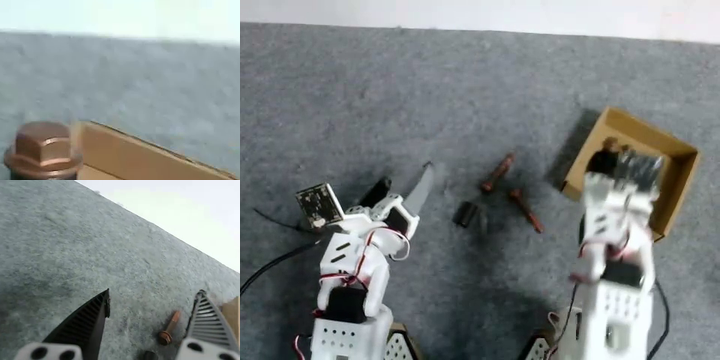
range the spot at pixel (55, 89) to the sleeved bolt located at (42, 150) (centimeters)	28.9
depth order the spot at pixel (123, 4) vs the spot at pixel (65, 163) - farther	spot at pixel (123, 4)
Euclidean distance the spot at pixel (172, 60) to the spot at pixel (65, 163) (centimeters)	37.9
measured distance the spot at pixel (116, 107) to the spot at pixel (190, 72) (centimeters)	11.6
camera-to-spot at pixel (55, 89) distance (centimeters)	39.3
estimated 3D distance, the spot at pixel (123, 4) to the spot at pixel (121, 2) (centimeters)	0.3
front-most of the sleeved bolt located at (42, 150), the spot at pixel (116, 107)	sleeved bolt located at (42, 150)
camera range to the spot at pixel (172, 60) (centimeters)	48.1
